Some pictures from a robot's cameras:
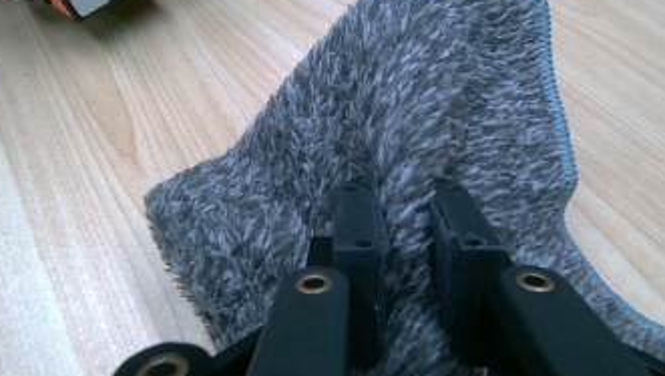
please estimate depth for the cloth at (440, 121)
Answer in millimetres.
107
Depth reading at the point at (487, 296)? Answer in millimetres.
73
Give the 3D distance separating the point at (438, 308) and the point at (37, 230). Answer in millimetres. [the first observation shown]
141
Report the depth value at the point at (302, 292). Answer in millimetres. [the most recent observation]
68
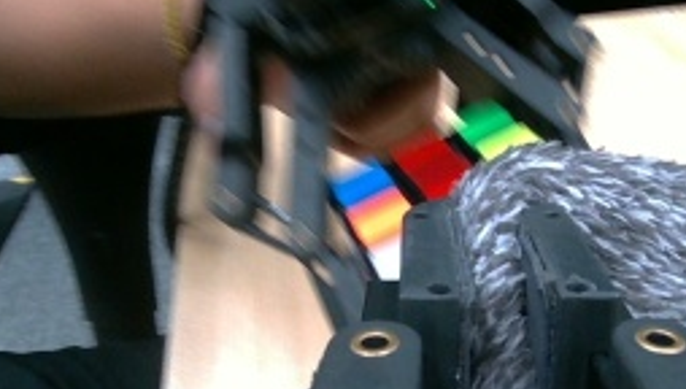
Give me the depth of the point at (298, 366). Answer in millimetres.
265
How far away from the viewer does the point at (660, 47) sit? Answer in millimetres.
490
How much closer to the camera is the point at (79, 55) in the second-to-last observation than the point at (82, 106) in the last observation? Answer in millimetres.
135
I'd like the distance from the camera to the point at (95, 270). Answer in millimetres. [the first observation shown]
148
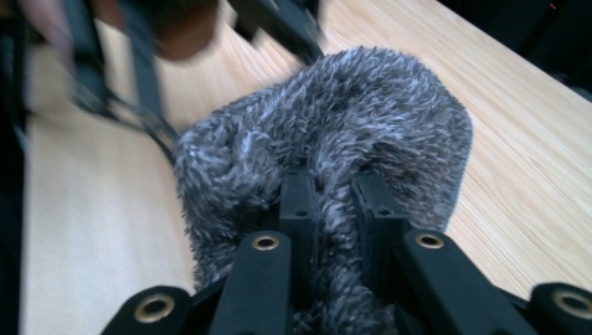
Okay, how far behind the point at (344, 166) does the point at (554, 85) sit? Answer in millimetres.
328
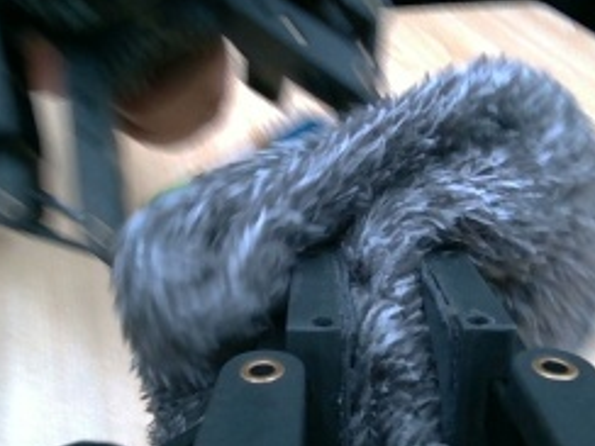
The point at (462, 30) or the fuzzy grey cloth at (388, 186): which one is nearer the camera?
fuzzy grey cloth at (388, 186)
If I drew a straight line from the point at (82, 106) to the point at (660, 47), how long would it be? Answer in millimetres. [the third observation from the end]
455
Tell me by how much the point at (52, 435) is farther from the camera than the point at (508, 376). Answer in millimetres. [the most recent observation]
143
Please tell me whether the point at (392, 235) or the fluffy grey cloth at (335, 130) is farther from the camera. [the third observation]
fluffy grey cloth at (335, 130)
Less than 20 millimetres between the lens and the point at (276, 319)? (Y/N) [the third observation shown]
N
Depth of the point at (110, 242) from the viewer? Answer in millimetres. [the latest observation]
123
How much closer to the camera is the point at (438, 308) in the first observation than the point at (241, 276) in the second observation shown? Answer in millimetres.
227
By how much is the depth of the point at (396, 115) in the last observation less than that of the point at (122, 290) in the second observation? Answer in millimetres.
423
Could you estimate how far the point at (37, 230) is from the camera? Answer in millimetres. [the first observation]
156
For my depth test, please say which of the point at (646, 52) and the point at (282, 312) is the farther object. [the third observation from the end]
point at (646, 52)
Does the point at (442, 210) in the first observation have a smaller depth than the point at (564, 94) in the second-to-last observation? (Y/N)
Y
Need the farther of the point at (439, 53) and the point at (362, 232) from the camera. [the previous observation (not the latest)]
point at (439, 53)
